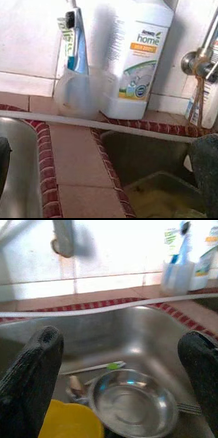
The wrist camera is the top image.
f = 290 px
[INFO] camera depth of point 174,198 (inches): 20.2
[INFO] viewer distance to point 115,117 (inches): 19.6
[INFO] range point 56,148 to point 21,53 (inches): 8.5
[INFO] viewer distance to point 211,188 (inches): 3.5
